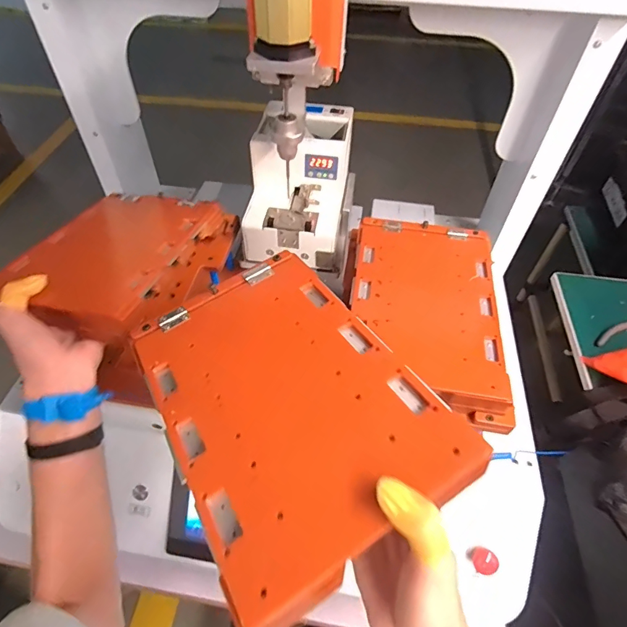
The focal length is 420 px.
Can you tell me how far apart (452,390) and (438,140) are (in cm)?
152.3

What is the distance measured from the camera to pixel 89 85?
60.0 centimetres

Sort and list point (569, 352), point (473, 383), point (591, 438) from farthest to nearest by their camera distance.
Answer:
point (569, 352) > point (591, 438) > point (473, 383)

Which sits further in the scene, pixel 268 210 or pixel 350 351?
pixel 268 210

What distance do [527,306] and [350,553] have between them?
1471mm

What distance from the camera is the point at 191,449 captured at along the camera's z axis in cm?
27.9

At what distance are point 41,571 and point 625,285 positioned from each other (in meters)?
0.880

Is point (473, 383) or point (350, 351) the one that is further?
point (473, 383)

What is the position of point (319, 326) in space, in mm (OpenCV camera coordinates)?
(5, 10, 329)

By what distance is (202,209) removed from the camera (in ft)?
1.779

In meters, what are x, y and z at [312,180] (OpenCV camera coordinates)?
(-0.001, -0.184, 0.578)

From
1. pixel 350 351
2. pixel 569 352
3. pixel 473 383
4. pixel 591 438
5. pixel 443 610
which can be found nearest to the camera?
pixel 443 610

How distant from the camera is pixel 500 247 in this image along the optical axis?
689 mm

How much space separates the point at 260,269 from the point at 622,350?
52.8 cm

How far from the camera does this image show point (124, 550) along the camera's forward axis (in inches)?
20.97

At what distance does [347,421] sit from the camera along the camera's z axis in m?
0.271

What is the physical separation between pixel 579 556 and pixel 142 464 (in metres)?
1.048

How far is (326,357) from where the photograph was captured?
0.307 meters

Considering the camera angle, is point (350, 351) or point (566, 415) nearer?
point (350, 351)

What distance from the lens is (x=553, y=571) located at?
3.511ft

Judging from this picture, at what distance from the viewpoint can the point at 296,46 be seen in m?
0.389

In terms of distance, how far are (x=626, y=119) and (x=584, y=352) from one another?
4.415 feet

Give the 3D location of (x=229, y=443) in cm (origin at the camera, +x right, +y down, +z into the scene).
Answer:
(-5.5, 8.5, 27.4)
